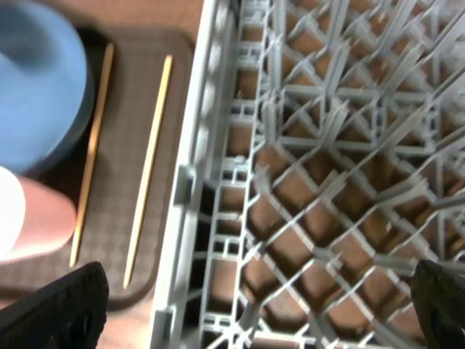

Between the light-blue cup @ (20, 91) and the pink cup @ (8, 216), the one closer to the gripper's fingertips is the pink cup.
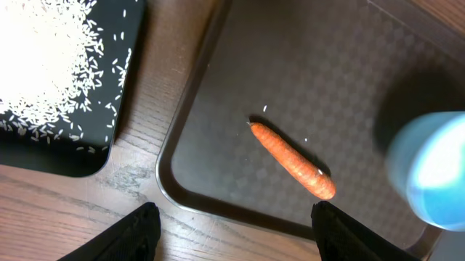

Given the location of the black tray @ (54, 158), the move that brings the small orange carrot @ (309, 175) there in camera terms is 252 millimeters to the left, 23 millimeters up and 40 millimeters back.
